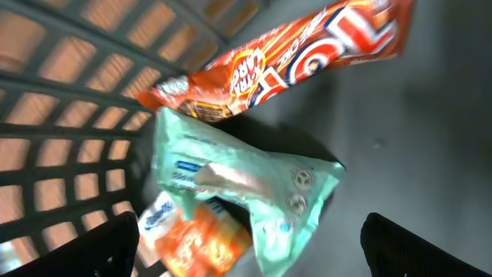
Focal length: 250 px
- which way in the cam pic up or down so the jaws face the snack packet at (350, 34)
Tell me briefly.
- Looks like up.
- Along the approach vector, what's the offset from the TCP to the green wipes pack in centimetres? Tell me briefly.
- About 6.3 cm.
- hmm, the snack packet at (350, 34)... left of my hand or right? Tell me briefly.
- Easy: right.
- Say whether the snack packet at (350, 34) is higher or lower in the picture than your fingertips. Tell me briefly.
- The snack packet at (350, 34) is higher in the picture.
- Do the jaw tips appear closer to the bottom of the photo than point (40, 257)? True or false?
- False.
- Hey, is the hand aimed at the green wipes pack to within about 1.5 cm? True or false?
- false
